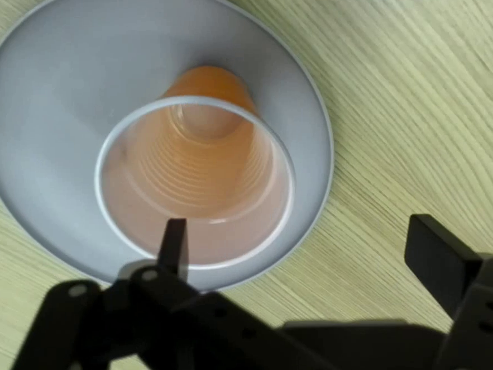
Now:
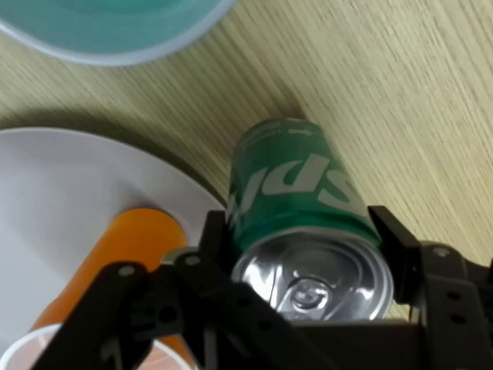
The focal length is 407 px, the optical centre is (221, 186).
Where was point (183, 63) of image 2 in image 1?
out of view
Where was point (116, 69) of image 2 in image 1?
out of view
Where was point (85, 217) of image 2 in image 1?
[146, 89]
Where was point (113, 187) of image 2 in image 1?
[168, 49]
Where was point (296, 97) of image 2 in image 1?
out of view
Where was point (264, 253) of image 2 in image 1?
out of view
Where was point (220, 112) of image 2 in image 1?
out of view
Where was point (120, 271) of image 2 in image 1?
on the gripper
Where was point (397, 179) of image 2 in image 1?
out of view
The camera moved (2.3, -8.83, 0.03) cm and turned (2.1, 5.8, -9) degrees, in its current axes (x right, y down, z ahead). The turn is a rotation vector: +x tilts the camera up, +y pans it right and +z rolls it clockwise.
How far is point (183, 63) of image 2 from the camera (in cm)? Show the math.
In image 1: out of view, so can't triangulate
Depth ≈ 22.9 cm
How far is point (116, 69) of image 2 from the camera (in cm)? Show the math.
In image 1: out of view, so can't triangulate
Depth ≈ 23.3 cm
